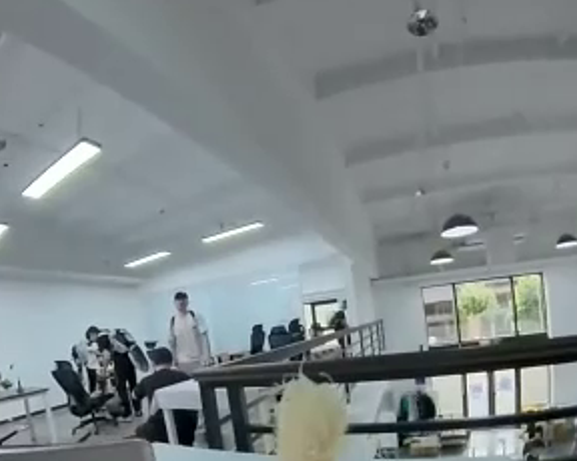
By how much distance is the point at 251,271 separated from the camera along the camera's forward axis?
18.262ft

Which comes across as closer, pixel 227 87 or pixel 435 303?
pixel 227 87

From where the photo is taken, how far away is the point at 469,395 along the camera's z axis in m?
5.54

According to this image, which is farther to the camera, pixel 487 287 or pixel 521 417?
pixel 487 287

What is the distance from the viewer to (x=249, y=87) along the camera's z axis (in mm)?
1991

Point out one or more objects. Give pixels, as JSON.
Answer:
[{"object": "brush", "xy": [307, 411]}]

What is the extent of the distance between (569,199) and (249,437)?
7.60 m

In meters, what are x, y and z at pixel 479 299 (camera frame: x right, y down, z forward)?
(3.844, 1.190, 5.332)

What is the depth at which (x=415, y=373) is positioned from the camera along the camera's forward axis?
77.7 centimetres

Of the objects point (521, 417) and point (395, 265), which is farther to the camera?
point (395, 265)

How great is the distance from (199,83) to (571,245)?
7085 mm

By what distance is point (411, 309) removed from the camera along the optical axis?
5.69 meters

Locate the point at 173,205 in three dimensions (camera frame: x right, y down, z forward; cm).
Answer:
(-198.9, -48.9, 530.5)

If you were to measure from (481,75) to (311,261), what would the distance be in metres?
3.76

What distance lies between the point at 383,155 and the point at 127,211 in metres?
4.29

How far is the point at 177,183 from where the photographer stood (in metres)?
4.70

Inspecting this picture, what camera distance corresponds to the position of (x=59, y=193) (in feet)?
13.55

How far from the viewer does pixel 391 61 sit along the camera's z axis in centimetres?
319.1
